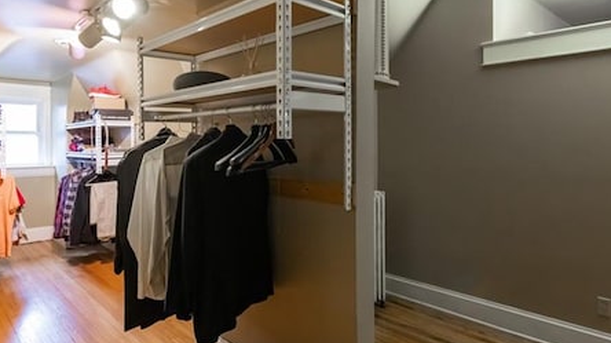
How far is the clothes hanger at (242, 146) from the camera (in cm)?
171.2
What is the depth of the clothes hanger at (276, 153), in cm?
177.9
